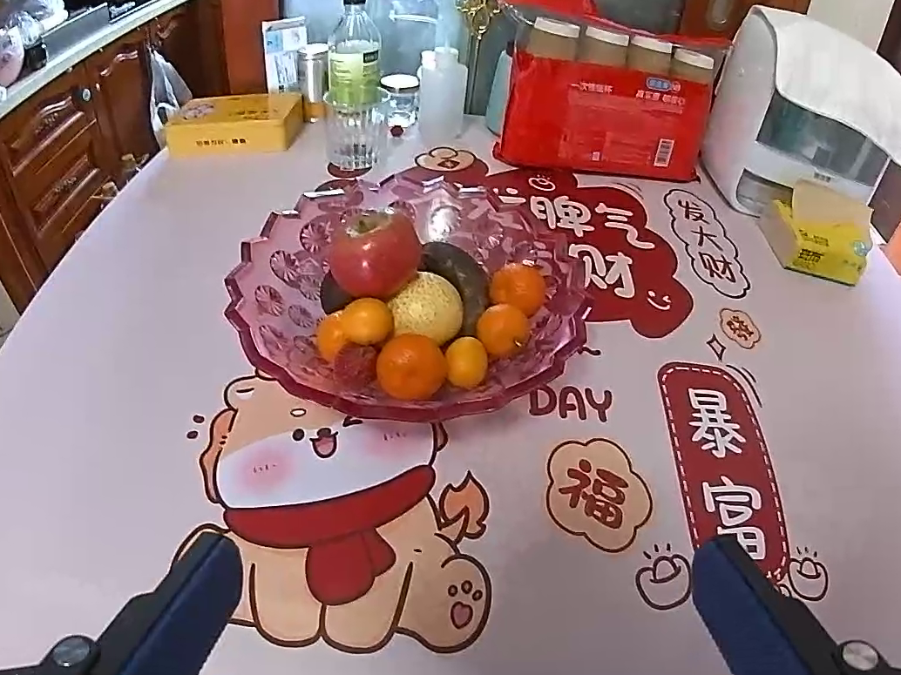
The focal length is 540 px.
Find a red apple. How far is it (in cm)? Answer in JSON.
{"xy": [375, 252], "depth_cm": 34.6}
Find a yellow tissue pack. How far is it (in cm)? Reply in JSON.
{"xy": [817, 232], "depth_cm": 55.6}
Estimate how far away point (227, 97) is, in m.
0.644
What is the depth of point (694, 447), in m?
0.403
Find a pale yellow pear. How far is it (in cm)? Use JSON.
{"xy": [427, 311], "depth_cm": 36.8}
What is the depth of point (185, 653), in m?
0.079
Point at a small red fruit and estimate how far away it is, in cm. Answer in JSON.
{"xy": [355, 365], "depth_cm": 35.5}
